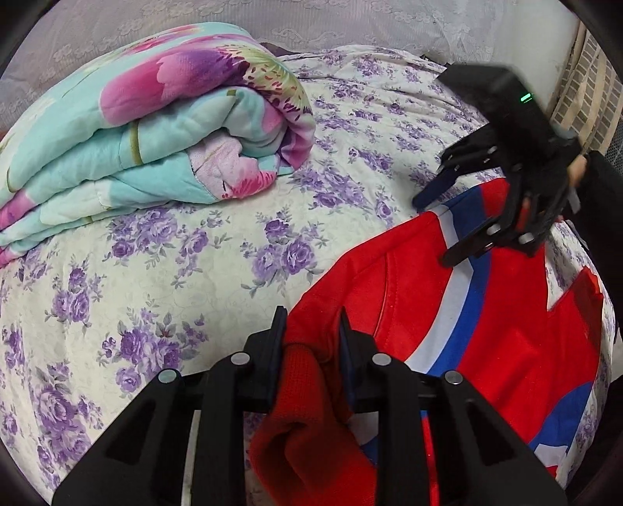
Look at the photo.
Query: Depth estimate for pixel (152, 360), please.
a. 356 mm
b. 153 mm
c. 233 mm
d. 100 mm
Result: d
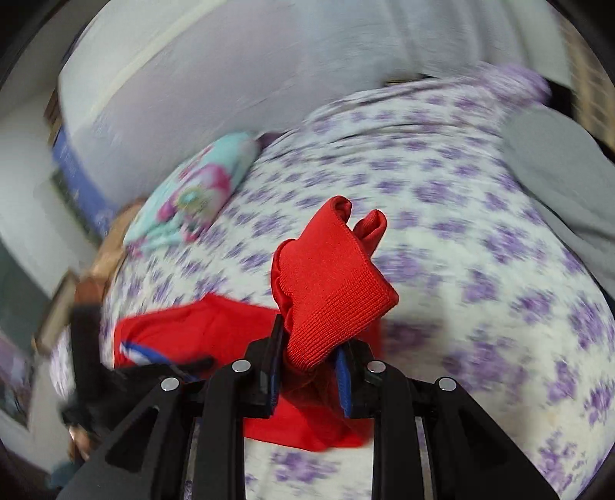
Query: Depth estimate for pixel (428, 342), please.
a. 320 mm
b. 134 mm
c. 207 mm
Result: c
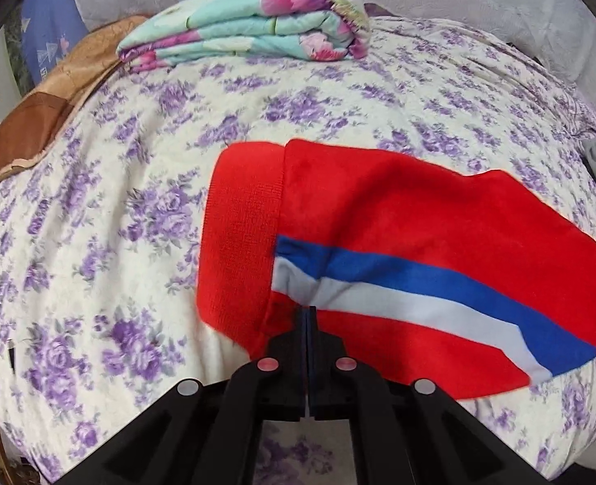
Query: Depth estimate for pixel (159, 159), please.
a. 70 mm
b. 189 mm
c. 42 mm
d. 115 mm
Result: b
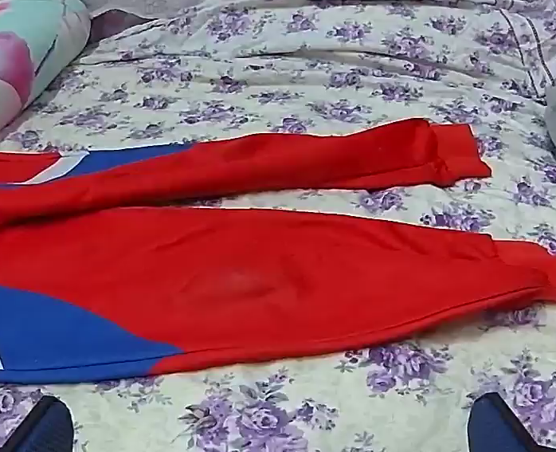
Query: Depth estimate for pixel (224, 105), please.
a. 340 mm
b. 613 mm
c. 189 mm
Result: b
